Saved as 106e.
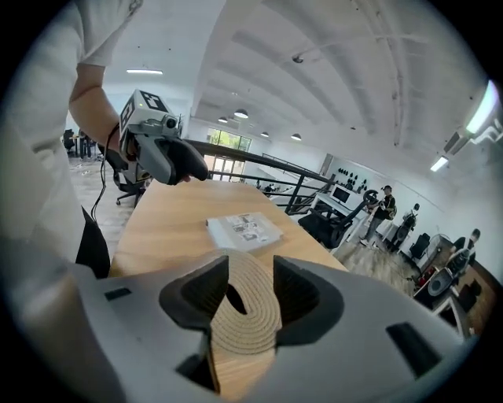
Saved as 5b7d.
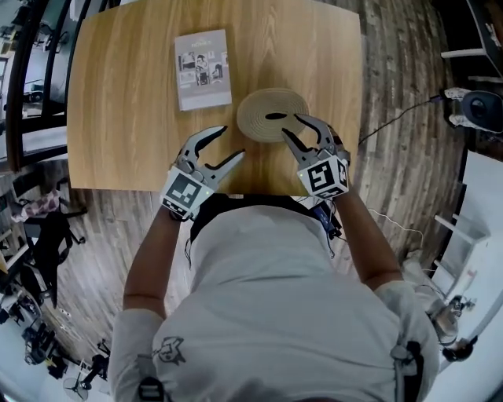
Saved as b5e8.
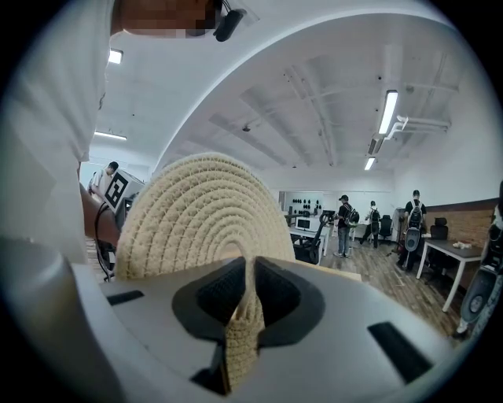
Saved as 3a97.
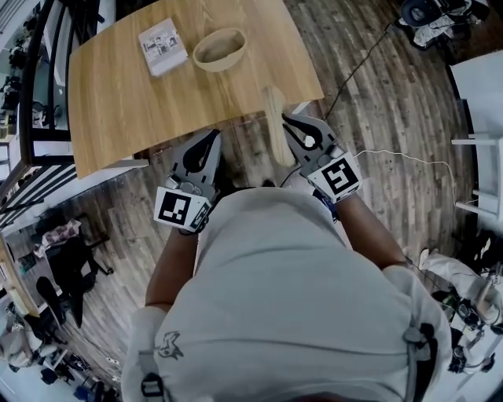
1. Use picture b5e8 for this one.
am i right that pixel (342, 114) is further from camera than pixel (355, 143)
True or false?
False.
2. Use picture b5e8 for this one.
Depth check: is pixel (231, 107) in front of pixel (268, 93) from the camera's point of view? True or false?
False.
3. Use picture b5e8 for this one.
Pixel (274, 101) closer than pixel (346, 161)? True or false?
True.
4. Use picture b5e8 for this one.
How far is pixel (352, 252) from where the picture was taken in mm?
2714 millimeters.
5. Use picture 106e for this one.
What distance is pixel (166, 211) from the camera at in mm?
432 millimeters.
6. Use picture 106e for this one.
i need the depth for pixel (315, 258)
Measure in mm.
436 millimeters.
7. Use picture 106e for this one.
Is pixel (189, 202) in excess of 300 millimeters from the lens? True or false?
True.
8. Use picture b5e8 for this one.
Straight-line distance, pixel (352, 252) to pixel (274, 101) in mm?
4581 millimeters.
